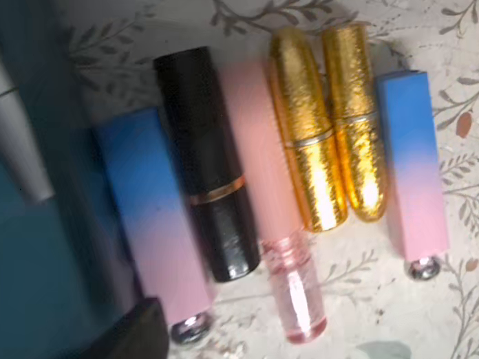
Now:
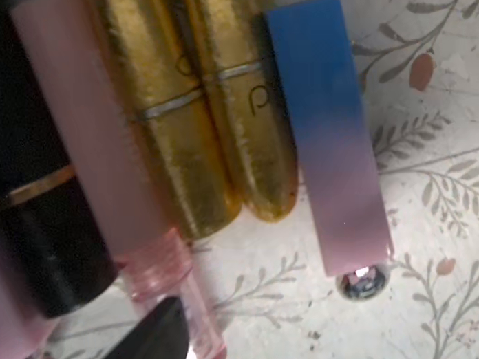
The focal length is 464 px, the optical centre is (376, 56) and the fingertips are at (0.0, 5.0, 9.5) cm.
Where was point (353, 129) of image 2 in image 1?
[430, 163]
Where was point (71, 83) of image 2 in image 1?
[253, 120]
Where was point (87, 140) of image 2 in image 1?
[259, 159]
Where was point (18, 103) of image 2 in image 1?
[218, 131]
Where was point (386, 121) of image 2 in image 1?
[440, 157]
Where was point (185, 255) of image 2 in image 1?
[307, 244]
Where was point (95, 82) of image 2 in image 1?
[267, 119]
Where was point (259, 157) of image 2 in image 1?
[366, 177]
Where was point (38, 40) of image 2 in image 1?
[234, 89]
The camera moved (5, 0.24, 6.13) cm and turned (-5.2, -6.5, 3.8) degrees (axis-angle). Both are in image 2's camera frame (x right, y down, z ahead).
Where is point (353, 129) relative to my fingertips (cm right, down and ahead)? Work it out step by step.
Match in image 1: (430, 163)
Lens distortion: small
Without the rotation = (430, 163) rotated by (5.2, 6.5, -3.8) degrees = (489, 116)
Shift in x = 489 - 353 = 136 px
Pixels from centre = 489 - 376 = 113 px
Depth = (focal length × move right - pixels from centre × move ahead) / shift = (464 × 5 - 113 × 6.13) / 136 = (2320 - 692.69) / 136 = 1627.31 / 136 = 12.0 cm
Right of the camera = (x - centre x) × depth / focal length = (353 - 376) × 12.0 / 464 = -0.6 cm
Down from the camera = (y - centre y) × depth / focal length = (129 - 56) × 12.0 / 464 = 1.9 cm
Offset = (right, down, depth) - fingertips = (-0.6, 1.9, 12.0) - (0.0, 5.0, 9.5) = (-0.6, -3.1, 2.5) cm
Would the fingertips close on that exact spot? no
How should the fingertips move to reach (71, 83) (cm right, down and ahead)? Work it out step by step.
Match in image 1: (253, 120)
Lens distortion: small
Without the rotation = (253, 120) rotated by (5.2, 6.5, -3.8) degrees = (312, 83)
Shift in x = 312 - 71 = 241 px
Pixels from centre = 312 - 376 = -64 px
Depth = (focal length × move right - pixels from centre × move ahead) / shift = (464 × 5 - (-64) × 6.13) / 241 = (2320 - (-392.32)) / 241 = 2712.32 / 241 = 11.3 cm
Right of the camera = (x - centre x) × depth / focal length = (71 - 376) × 11.3 / 464 = -7.4 cm
Down from the camera = (y - centre y) × depth / focal length = (83 - 56) × 11.3 / 464 = 0.7 cm
Offset = (right, down, depth) - fingertips = (-7.4, 0.7, 11.3) - (0.0, 5.0, 9.5) = (-7.4, -4.3, 1.8) cm
Would the fingertips close on that exact spot? no
